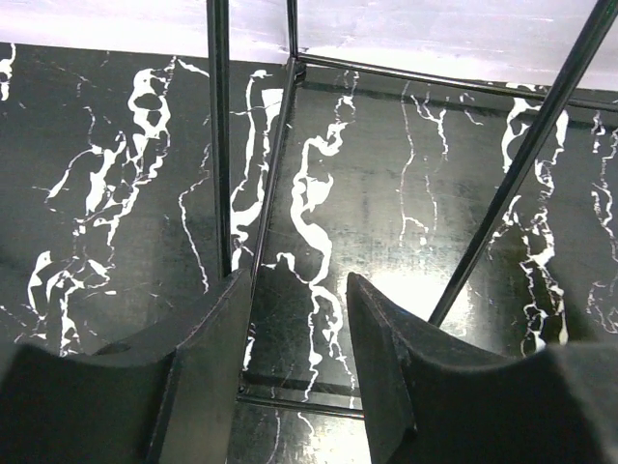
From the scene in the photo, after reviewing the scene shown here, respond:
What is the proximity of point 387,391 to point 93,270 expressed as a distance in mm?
193

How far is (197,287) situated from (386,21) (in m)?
0.184

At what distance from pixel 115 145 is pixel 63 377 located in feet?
0.748

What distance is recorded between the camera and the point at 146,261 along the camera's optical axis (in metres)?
0.223

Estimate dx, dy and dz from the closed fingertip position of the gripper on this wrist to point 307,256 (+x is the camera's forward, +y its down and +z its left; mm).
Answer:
(74, -5, -5)

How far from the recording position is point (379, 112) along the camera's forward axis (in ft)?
0.762

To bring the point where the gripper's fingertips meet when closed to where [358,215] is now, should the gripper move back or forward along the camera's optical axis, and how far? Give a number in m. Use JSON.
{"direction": "forward", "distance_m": 0.077}

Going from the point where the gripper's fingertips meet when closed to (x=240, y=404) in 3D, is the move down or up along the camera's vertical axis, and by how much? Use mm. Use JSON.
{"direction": "down", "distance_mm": 79}

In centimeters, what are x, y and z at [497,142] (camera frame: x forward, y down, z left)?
(23.1, -5.7, -12.1)

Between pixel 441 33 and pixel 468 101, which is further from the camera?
pixel 468 101

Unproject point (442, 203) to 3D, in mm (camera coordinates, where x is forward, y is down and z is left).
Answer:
(227, -19, -85)

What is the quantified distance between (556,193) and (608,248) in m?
0.045

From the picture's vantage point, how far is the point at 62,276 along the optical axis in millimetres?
222

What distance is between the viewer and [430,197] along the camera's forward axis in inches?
8.96

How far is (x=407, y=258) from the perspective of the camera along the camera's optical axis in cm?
22.4

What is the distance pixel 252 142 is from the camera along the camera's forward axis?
23.0cm

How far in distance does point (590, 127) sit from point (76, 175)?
0.318 metres

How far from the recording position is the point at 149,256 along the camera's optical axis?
223mm

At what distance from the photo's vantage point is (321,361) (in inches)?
8.58

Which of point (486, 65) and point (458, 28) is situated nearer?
point (458, 28)

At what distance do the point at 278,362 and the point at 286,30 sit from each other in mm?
192

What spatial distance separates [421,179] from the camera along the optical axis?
229 mm

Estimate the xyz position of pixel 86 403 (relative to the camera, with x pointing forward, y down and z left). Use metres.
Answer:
(0.031, 0.014, 0.018)

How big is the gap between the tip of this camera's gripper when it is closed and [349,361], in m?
0.092
